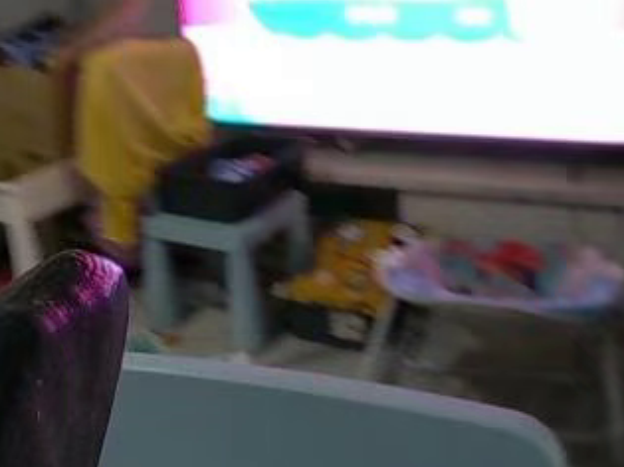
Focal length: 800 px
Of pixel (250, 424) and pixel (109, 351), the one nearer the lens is pixel (109, 351).
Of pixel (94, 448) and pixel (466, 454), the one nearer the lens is pixel (94, 448).
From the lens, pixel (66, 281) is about 3.4 inches away.
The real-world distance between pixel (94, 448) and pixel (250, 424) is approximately 17.2 inches.
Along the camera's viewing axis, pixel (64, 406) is 3.1 inches out.
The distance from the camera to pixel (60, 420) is 3.1 inches.
